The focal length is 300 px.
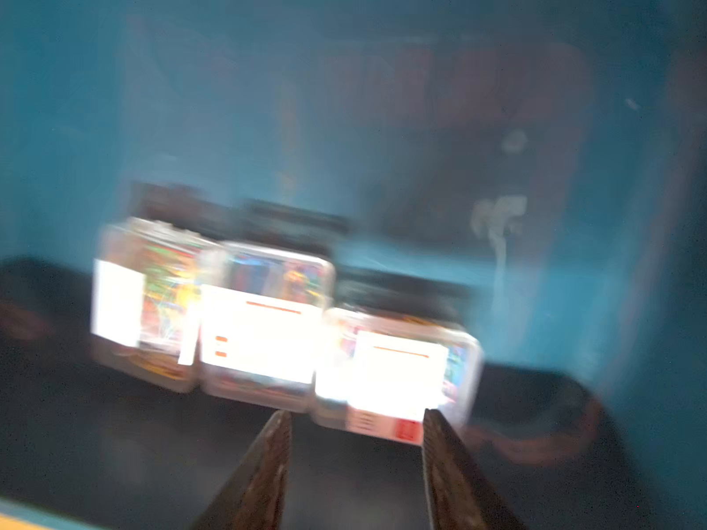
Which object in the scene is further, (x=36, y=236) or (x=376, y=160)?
(x=36, y=236)

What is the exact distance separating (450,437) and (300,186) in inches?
4.51

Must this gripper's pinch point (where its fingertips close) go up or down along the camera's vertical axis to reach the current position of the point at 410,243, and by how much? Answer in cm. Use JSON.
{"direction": "up", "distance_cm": 5.9}

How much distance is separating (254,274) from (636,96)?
17.7 centimetres

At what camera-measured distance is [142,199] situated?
6.05 inches

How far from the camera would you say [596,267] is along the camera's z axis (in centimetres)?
13.7

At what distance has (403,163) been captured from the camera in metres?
0.14

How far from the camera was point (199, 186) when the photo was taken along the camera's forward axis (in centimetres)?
14.9

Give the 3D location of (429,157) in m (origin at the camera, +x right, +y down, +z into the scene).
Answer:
(0.035, -0.047, 0.136)

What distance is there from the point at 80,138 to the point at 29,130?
0.03m

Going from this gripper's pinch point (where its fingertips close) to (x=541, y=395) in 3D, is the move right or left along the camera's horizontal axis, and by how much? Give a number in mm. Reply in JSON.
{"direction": "right", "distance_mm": 95}

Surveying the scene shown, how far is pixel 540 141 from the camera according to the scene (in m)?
0.13

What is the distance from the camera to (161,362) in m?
0.14

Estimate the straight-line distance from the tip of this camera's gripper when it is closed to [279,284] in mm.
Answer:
65

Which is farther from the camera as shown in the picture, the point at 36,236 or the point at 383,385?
the point at 36,236

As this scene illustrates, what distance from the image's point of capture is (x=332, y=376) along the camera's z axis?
0.454ft

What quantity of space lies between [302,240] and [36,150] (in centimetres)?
14.5

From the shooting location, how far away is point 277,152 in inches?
5.61

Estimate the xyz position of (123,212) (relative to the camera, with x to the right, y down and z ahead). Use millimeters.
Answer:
(-120, -26, 156)

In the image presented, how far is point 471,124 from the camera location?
13.1 centimetres

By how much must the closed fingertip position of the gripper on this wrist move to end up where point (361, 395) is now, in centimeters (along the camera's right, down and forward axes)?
(0.2, 0.8, 4.3)

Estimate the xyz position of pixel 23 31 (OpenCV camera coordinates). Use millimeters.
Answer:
(-159, -105, 142)

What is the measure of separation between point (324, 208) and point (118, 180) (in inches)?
4.24

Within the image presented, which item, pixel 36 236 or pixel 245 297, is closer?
pixel 245 297

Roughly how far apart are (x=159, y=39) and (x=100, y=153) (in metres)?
0.06
